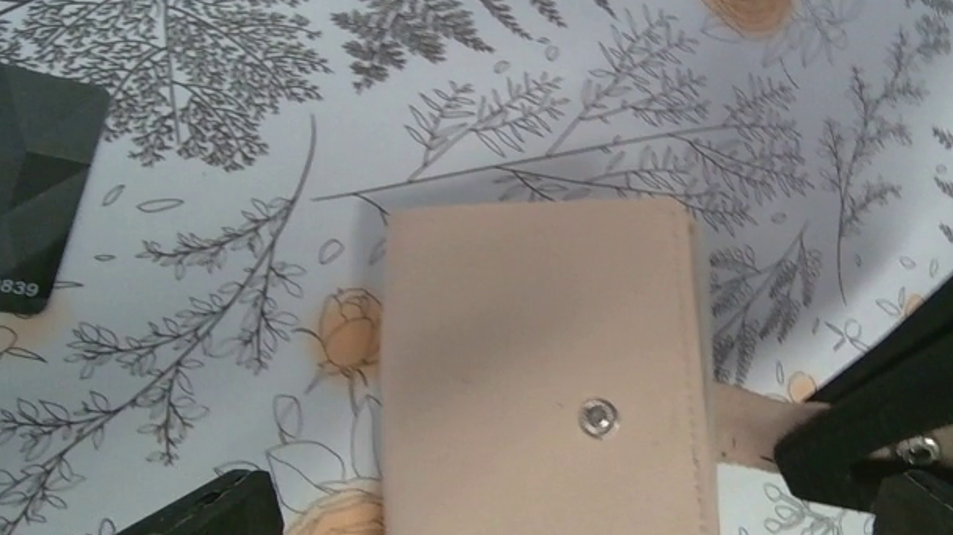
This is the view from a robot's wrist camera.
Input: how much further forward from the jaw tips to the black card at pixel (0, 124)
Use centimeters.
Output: 7.3 cm
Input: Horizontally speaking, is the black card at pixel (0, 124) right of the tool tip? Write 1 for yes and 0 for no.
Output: 0
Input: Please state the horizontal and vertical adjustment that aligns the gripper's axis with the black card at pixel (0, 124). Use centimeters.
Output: 12.7 cm to the left, 3.7 cm up
